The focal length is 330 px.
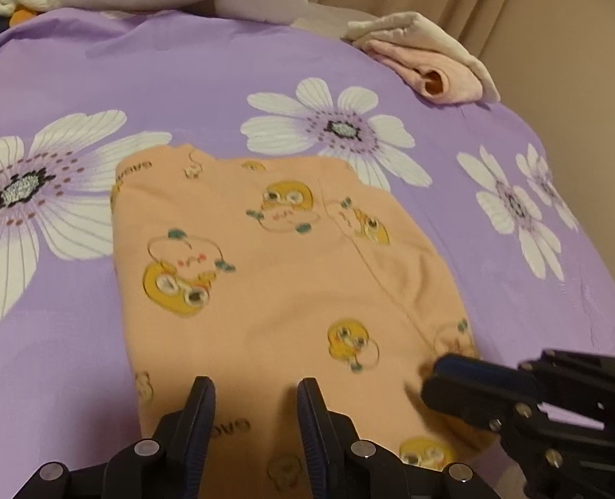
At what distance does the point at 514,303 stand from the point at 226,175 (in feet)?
0.911

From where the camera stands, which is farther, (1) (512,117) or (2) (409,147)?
(1) (512,117)

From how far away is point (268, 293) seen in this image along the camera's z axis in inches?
6.14

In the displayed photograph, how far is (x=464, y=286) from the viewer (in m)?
0.256

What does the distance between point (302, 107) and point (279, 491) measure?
1.303 ft

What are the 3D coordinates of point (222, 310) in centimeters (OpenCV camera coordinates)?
(-3.7, 2.7, 14.0)

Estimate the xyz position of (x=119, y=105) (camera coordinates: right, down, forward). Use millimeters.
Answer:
(-191, -166, 287)

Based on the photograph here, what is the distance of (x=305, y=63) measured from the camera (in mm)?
445

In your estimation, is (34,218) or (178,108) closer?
(34,218)

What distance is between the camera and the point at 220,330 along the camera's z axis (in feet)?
0.435

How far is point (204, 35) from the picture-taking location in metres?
0.388

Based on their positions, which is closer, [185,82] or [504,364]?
[504,364]

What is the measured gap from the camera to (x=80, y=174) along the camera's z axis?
0.206 metres

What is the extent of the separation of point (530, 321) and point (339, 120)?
1.035 feet

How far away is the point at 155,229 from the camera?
6.03 inches

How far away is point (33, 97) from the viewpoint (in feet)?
0.828

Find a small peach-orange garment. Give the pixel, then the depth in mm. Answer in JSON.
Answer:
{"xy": [263, 280], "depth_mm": 161}

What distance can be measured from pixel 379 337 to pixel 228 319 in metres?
0.074
